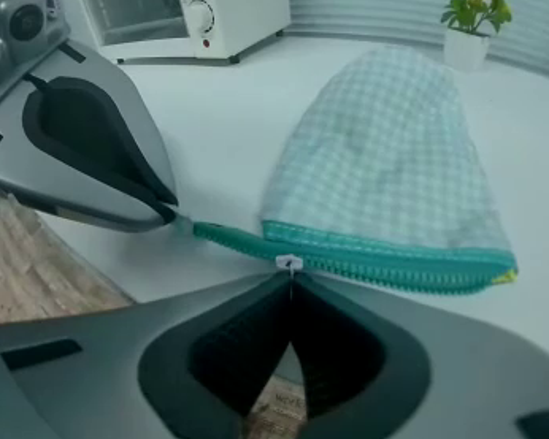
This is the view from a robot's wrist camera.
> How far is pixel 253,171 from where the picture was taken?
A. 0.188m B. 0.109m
A. 0.188m
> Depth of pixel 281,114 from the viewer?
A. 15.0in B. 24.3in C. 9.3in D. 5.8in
C. 9.3in
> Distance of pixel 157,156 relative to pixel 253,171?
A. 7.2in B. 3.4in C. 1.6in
B. 3.4in
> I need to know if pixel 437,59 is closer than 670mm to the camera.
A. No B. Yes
B. Yes
